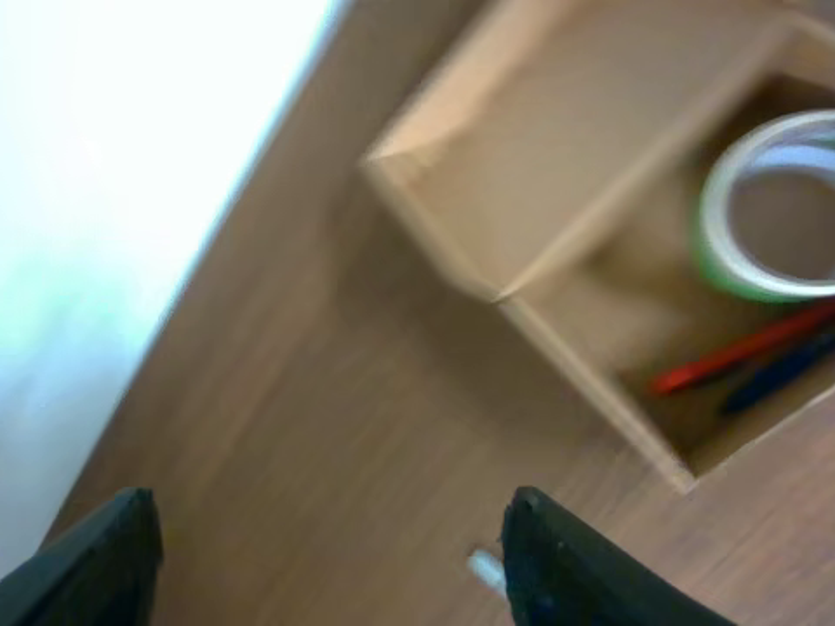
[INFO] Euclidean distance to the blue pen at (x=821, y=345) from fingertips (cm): 36
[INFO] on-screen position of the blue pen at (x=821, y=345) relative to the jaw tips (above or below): above
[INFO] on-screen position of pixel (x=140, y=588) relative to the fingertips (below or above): below
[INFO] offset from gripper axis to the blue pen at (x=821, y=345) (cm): 28 right, 9 down
